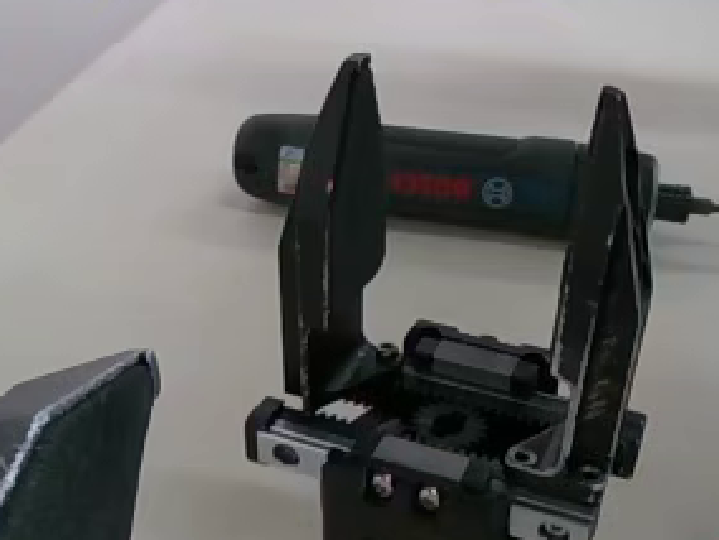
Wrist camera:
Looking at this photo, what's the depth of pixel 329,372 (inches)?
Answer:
8.5 inches
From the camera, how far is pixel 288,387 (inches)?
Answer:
8.7 inches
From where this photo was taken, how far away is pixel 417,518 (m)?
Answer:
0.195 meters
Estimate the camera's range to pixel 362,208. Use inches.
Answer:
8.1 inches
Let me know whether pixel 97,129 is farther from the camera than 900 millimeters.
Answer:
no
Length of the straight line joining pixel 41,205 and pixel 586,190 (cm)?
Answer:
29.7 centimeters
